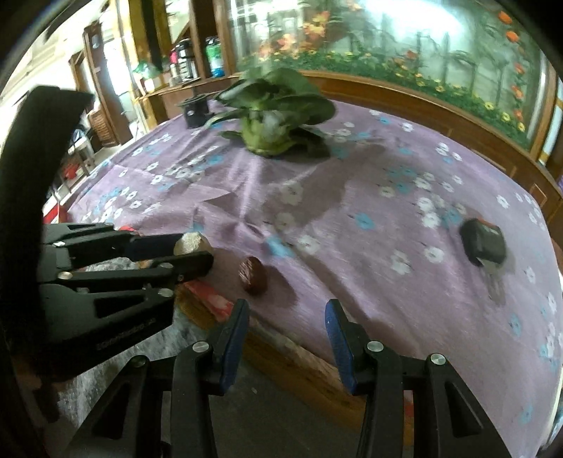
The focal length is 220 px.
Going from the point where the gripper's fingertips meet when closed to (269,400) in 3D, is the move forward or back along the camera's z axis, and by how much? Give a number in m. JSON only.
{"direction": "back", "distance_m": 0.027}

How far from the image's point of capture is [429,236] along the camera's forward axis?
0.169m

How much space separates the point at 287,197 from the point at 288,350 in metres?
0.124

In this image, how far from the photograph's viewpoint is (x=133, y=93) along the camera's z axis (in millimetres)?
1209

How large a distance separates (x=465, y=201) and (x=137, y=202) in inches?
16.49

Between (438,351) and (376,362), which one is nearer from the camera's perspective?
(376,362)

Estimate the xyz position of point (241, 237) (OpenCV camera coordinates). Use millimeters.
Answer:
(-32, -10, 163)

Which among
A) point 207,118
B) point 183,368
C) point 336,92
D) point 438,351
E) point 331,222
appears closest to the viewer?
point 183,368

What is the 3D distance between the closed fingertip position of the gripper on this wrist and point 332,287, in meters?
0.038

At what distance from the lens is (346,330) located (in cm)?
8.7

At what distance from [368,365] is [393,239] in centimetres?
13.1

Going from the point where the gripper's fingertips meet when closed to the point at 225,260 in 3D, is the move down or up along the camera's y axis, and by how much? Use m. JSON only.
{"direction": "up", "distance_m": 0.029}

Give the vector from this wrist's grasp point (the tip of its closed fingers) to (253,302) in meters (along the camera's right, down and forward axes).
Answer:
(-0.021, -0.001, 0.012)

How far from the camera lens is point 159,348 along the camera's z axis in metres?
0.121

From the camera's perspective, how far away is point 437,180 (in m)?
0.219

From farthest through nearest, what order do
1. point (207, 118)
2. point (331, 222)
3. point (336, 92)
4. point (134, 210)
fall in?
1. point (336, 92)
2. point (207, 118)
3. point (134, 210)
4. point (331, 222)

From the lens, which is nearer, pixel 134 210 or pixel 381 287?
pixel 381 287

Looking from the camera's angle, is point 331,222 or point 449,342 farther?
point 331,222

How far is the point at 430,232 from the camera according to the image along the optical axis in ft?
0.561

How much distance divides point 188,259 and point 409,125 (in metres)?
0.429

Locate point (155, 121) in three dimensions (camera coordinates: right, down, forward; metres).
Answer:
(-1.220, -1.231, 1.528)

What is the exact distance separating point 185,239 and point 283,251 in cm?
7.8

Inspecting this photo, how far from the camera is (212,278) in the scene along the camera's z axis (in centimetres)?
15.1

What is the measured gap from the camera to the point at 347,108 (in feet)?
1.177

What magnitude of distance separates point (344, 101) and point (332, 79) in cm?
13.1

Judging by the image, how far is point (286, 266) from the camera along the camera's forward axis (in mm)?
144

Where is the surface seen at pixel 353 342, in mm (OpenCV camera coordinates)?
(28, 37, 79)
